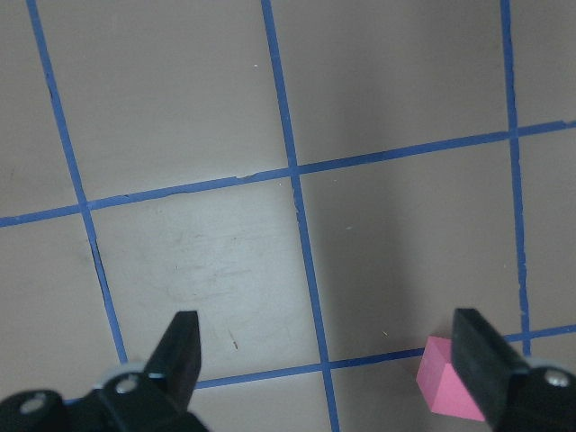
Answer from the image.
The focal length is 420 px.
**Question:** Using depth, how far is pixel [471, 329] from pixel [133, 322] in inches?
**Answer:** 17.6

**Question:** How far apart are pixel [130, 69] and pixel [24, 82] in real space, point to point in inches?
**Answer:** 4.5

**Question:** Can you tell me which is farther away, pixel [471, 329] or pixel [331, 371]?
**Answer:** pixel [331, 371]

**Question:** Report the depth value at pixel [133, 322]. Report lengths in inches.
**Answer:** 19.4

